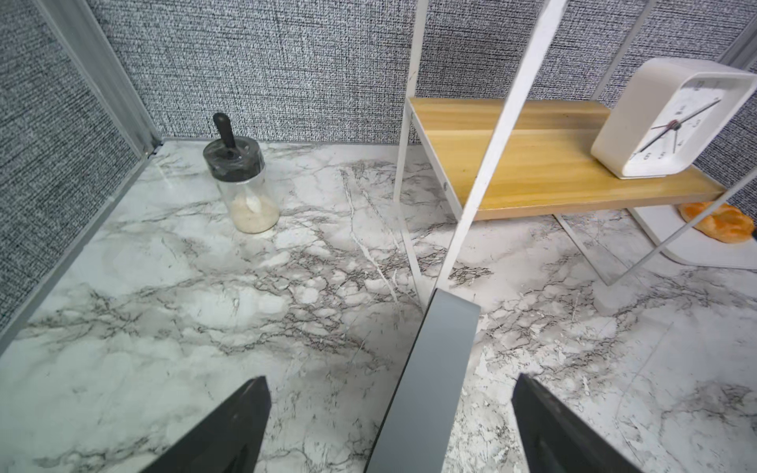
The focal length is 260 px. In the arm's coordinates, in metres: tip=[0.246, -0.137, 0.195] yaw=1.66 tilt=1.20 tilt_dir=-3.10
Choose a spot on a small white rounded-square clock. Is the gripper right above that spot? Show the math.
Small white rounded-square clock: at (682, 97)
Going straight down, the gripper lands at: (364, 450)
Error right in the picture ~ 0.236 m
Error up in the picture ~ 0.196 m
Picture right, in the arm's axes = (cos(yaw), sin(yaw)) = (cos(1.66), sin(1.66)) = (-0.089, 0.996)
Picture up, in the arm's axes = (-sin(yaw), cos(yaw)) = (-0.996, -0.089)
Move = error right * picture right + error up * picture up = 0.236 * (-0.089, 0.996) + 0.196 * (-0.996, -0.089) = (-0.216, 0.218) m
Goal = tip + move = (0.246, -0.137) + (-0.216, 0.218) = (0.030, 0.081) m
Distance to move = sqrt((-0.216)**2 + 0.218**2) = 0.307 m
Lined up (within 0.02 m)? 0.307 >= 0.02, so no
